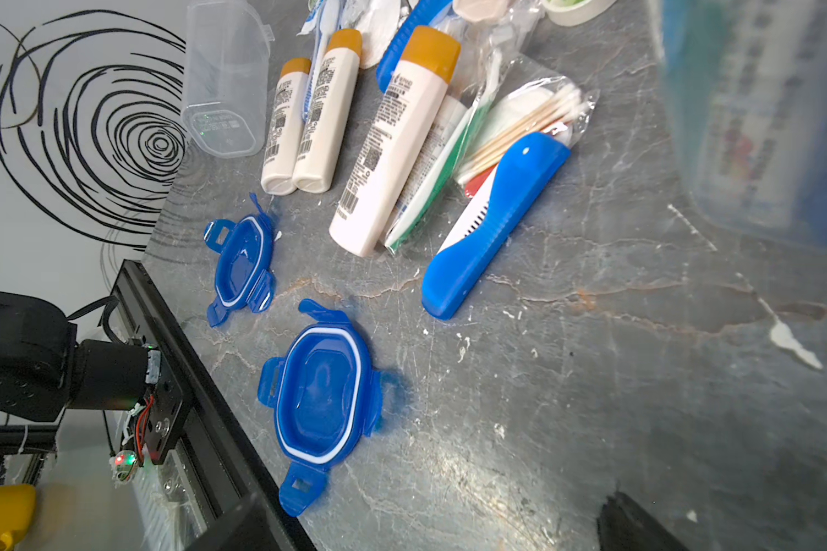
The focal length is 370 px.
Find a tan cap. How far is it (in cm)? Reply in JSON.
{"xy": [433, 50], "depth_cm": 19.0}
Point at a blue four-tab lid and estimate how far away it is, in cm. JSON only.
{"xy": [319, 387], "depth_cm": 23.8}
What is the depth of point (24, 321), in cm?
30.7
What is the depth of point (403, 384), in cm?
20.1
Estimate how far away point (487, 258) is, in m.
0.179
